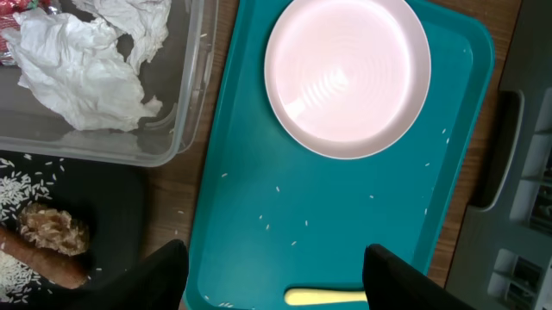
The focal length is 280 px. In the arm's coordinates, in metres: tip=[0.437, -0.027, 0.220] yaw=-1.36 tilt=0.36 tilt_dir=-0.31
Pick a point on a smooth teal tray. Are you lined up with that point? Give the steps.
Smooth teal tray: pixel (247, 263)
Spot straight below the gripper: (239, 157)
Error right in the image ≈ 0.009 m
Error up in the image ≈ -0.129 m
Image right, in the arm's axes = (cos(yaw), sin(yaw)) = (cos(-1.36), sin(-1.36)) = (0.209, -0.978)
Image up, in the arm's axes = (-sin(yaw), cos(yaw)) = (0.978, 0.209)
Move = error right × image right + error up × image up = 0.009 × (0.209, -0.978) + (-0.129) × (0.978, 0.209) = (-0.124, -0.036) m
New position = tip + move = (0.437, -0.027) + (-0.124, -0.036) = (0.313, -0.063) m
Length of the move = √((-0.124)² + (-0.036)²) = 0.129 m
Lined up (within 0.02 m)? 0.129 ≥ 0.02, so no
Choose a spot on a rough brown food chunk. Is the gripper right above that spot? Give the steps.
Rough brown food chunk: pixel (56, 232)
Spot straight below the gripper: (239, 157)
Error right in the image ≈ -0.179 m
Error up in the image ≈ -0.069 m
Image right, in the arm's axes = (cos(yaw), sin(yaw)) = (cos(-1.36), sin(-1.36)) = (0.209, -0.978)
Image up, in the arm's axes = (-sin(yaw), cos(yaw)) = (0.978, 0.209)
Move = error right × image right + error up × image up = -0.179 × (0.209, -0.978) + (-0.069) × (0.978, 0.209) = (-0.105, 0.161) m
New position = tip + move = (0.437, -0.027) + (-0.105, 0.161) = (0.332, 0.134) m
Length of the move = √((-0.105)² + 0.161²) = 0.192 m
Lined up (within 0.02 m)? 0.192 ≥ 0.02, so no
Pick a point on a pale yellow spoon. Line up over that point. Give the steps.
Pale yellow spoon: pixel (299, 296)
Spot straight below the gripper: (239, 157)
Error right in the image ≈ 0.072 m
Error up in the image ≈ -0.174 m
Image right, in the arm's axes = (cos(yaw), sin(yaw)) = (cos(-1.36), sin(-1.36)) = (0.209, -0.978)
Image up, in the arm's axes = (-sin(yaw), cos(yaw)) = (0.978, 0.209)
Move = error right × image right + error up × image up = 0.072 × (0.209, -0.978) + (-0.174) × (0.978, 0.209) = (-0.155, -0.107) m
New position = tip + move = (0.437, -0.027) + (-0.155, -0.107) = (0.282, -0.134) m
Length of the move = √((-0.155)² + (-0.107)²) = 0.188 m
Lined up before the move (within 0.02 m)? 0.188 ≥ 0.02, so no
